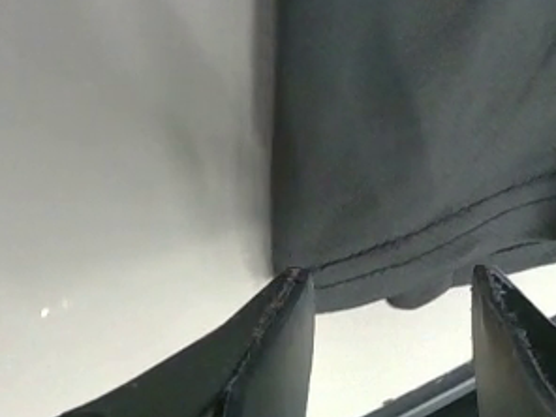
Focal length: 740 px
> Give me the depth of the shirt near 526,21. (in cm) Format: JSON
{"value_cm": 14.7}
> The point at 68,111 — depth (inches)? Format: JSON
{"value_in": 5.4}
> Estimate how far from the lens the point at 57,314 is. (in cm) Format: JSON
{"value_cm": 16.4}
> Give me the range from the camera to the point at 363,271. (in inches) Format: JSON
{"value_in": 6.8}
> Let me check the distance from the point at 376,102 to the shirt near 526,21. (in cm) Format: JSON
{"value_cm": 3.6}
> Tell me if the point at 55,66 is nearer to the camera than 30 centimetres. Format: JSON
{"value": true}
